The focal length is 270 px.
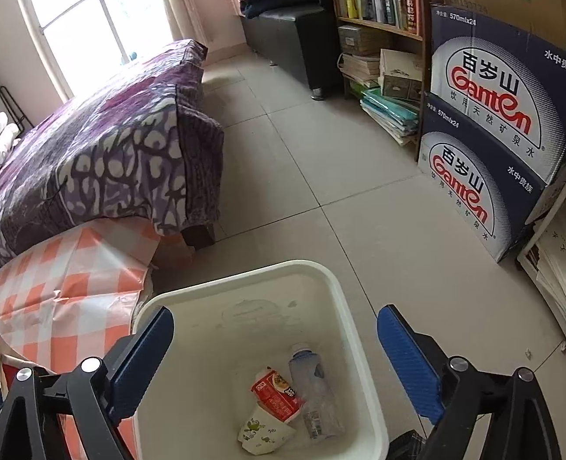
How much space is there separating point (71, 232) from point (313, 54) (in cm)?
95.5

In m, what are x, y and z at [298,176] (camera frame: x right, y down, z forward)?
(0.043, -0.152, 0.752)

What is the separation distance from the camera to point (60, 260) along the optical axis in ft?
1.129

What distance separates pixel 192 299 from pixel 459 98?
2.004 ft

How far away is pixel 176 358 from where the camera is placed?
29.3cm

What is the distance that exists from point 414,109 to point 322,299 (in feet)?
2.020

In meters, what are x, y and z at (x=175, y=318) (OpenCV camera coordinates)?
(-0.126, 0.103, 0.286)

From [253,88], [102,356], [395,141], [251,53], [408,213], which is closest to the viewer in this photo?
[102,356]

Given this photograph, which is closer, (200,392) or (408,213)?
(200,392)

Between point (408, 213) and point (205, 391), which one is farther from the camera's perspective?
point (408, 213)

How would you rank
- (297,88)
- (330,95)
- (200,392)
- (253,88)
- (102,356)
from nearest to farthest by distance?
(102,356) < (200,392) < (330,95) < (297,88) < (253,88)

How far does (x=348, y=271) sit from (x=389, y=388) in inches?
9.85

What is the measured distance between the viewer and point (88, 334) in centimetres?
25.0

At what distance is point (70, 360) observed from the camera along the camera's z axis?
0.748 ft

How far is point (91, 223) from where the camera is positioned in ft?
1.360

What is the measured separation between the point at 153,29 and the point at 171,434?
2.605m

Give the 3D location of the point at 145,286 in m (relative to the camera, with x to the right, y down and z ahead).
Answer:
(-0.185, 0.075, 0.325)

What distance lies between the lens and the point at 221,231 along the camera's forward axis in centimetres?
67.5

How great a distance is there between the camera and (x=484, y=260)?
18.83 inches

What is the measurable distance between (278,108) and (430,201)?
740 mm

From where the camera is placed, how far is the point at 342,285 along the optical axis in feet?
1.712

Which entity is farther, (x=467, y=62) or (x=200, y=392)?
(x=467, y=62)

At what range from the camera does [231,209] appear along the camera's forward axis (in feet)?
2.347
